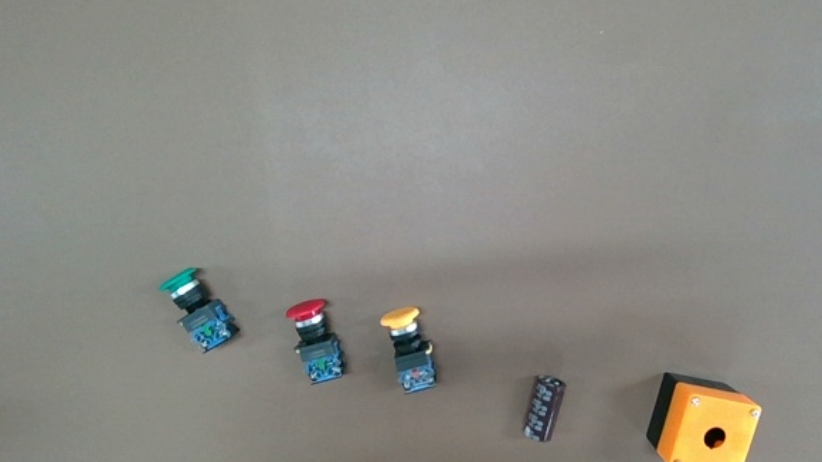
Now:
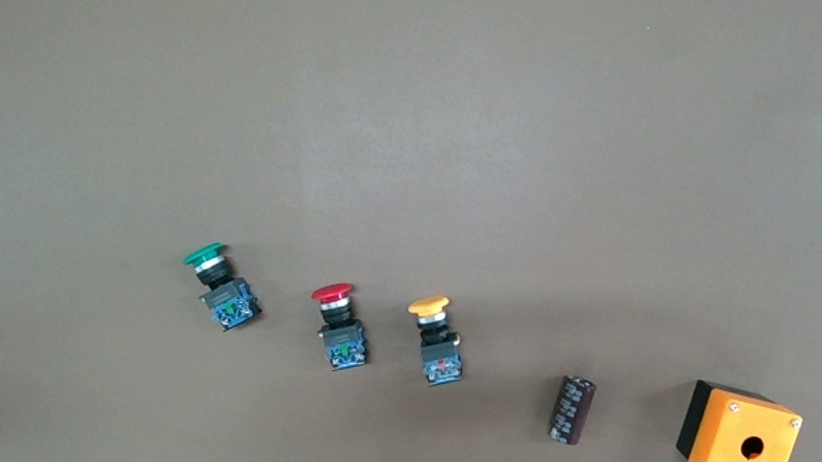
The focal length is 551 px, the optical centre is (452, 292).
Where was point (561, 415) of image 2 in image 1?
[534, 415]
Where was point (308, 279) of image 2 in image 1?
[282, 297]
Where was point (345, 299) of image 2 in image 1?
[318, 316]
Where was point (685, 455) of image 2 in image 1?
[654, 445]
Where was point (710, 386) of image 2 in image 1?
[675, 379]
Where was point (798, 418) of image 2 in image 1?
[757, 408]
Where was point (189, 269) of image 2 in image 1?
[165, 295]
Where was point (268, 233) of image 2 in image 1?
[240, 254]
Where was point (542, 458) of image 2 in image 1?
[518, 454]
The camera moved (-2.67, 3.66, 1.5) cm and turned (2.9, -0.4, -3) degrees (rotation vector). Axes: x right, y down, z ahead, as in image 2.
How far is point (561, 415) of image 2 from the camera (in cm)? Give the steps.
In image 1: (534, 415)
Lens distortion: small
Corrected for the turn = (534, 415) rotated by (-2.9, 0.4, 3) degrees = (532, 449)
Parallax in y = 449 - 415 = 34 px
Pixels from centre = 449 - 292 = 157 px
Depth = (focal length · move down - pixels from centre · move ahead) / parallax = (551 · 3.66 - 157 · 1.5) / 34 = (2016.66 - 235.5) / 34 = 1781.16 / 34 = 52.4 cm
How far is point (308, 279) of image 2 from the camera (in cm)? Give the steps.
In image 1: (282, 297)
Lens distortion: small
Corrected for the turn = (282, 297) rotated by (-2.9, 0.4, 3) degrees = (285, 316)
Parallax in y = 316 - 279 = 37 px
Pixels from centre = 316 - 292 = 24 px
Depth = (focal length · move down - pixels from centre · move ahead) / parallax = (551 · 3.66 - 24 · 1.5) / 37 = (2016.66 - 36) / 37 = 1980.66 / 37 = 53.5 cm
